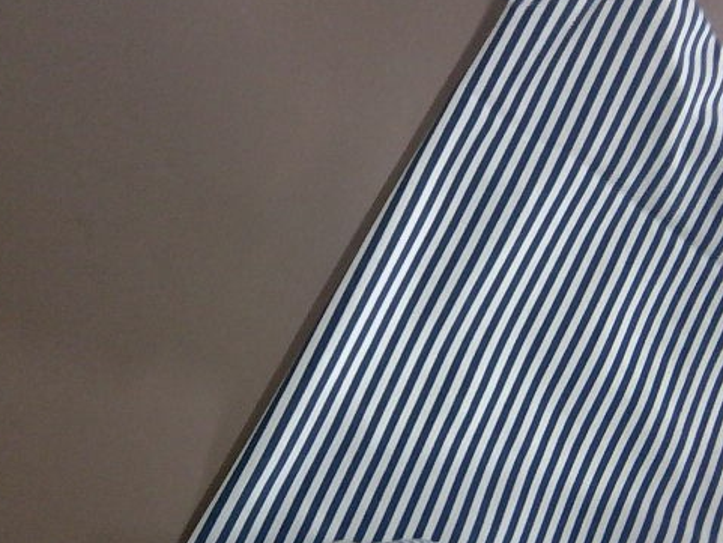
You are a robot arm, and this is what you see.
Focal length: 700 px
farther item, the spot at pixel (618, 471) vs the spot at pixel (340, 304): spot at pixel (618, 471)
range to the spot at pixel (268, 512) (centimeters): 23.7
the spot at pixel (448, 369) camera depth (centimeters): 26.5
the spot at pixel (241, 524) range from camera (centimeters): 23.4
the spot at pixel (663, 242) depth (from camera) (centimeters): 30.2
